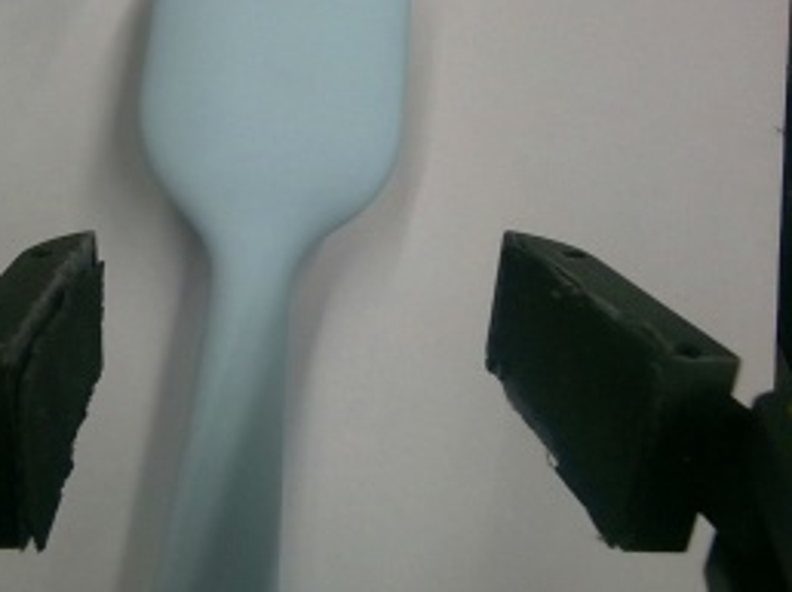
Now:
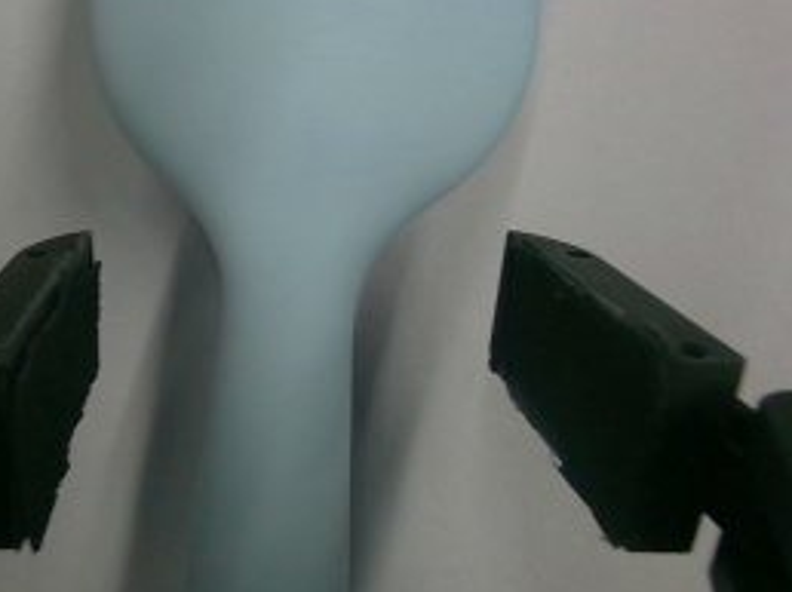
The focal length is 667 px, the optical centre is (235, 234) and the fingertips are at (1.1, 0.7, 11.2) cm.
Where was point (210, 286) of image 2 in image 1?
[205, 293]
